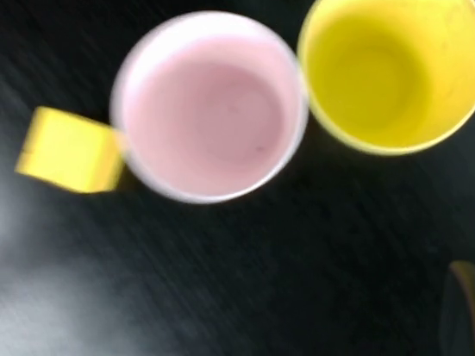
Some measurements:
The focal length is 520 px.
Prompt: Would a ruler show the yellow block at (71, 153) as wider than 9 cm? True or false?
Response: false

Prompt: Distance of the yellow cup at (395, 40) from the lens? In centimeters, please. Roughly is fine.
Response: It's roughly 29 cm from the lens.

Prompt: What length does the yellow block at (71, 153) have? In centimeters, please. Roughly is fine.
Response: close to 6 cm

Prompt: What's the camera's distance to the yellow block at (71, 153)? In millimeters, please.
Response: I'd say 267 mm.

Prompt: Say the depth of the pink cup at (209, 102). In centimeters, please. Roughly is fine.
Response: About 29 cm.

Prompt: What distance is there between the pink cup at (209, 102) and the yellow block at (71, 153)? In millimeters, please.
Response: About 77 mm, straight-line.

